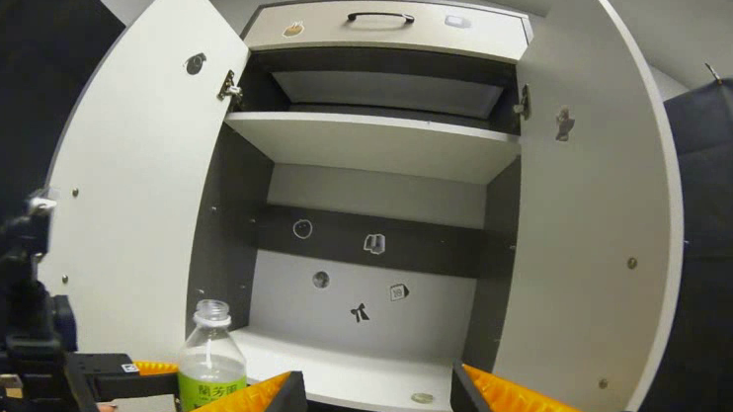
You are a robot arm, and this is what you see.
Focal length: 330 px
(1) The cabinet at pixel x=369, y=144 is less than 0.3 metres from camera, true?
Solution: No.
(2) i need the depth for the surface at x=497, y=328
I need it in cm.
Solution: Around 41.2 centimetres.
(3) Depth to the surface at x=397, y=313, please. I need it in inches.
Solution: Around 25.4 inches.
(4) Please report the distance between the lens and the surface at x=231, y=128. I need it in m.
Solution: Around 0.510 metres.
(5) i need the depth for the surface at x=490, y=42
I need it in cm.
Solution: Around 43.9 centimetres.
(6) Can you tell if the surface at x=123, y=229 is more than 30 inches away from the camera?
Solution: No.
